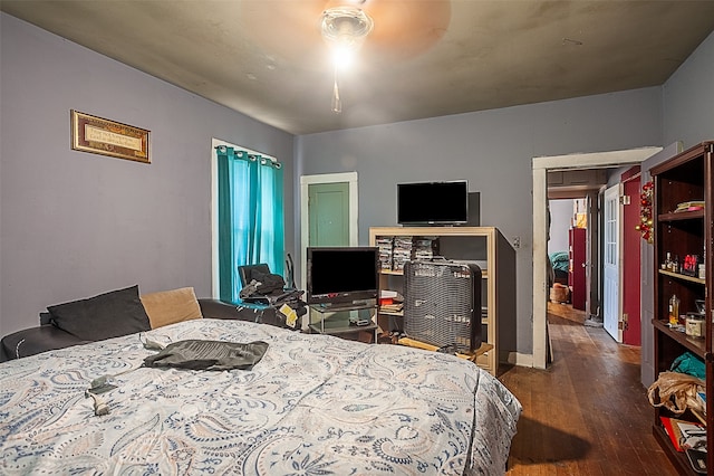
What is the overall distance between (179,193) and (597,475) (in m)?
3.50

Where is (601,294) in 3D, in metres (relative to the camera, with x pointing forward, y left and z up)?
(5.66, -3.68, -0.85)

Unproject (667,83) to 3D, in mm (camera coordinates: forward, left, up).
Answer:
(3141, -2595, 1291)

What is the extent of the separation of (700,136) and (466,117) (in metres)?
1.94

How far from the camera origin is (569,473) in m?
2.06

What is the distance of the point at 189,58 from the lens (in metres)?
2.70

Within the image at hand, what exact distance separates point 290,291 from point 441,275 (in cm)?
149

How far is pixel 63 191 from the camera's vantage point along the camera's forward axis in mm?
2445

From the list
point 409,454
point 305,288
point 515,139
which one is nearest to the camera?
point 409,454

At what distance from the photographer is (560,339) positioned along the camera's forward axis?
4.79 meters

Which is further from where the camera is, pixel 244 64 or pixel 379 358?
pixel 244 64

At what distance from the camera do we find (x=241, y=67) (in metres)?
2.85

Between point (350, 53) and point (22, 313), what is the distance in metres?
2.62

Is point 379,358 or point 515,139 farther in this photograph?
point 515,139

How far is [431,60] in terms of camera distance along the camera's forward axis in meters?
2.74

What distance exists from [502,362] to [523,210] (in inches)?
61.5

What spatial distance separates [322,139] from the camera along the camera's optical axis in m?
4.70

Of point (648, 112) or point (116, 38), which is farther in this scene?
point (648, 112)

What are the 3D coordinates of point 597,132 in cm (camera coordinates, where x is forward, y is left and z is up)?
(348, -223, 98)

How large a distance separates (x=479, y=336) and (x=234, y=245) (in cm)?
245

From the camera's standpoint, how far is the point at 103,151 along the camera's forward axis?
105 inches

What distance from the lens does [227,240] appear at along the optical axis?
367 cm

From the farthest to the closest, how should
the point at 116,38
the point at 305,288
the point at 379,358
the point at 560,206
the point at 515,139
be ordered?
the point at 560,206 > the point at 305,288 > the point at 515,139 > the point at 116,38 > the point at 379,358
